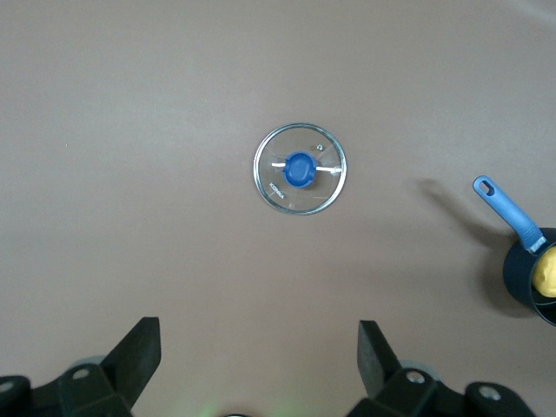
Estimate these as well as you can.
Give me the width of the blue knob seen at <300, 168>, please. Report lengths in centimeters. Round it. The breadth of the blue knob seen at <300, 168> is about 5 centimeters.
